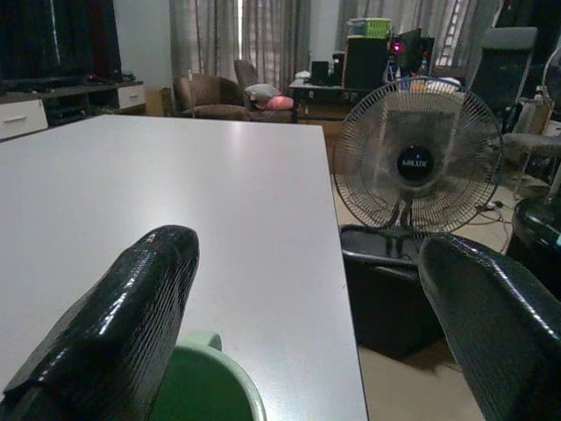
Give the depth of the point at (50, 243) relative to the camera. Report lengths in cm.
39.2 cm
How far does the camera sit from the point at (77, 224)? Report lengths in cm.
43.3 cm
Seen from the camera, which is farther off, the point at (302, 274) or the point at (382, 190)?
the point at (382, 190)
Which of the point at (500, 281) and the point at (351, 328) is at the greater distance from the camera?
the point at (351, 328)
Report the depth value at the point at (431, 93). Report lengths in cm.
95.0 cm
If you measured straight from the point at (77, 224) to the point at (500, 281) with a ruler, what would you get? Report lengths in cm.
46.4 cm
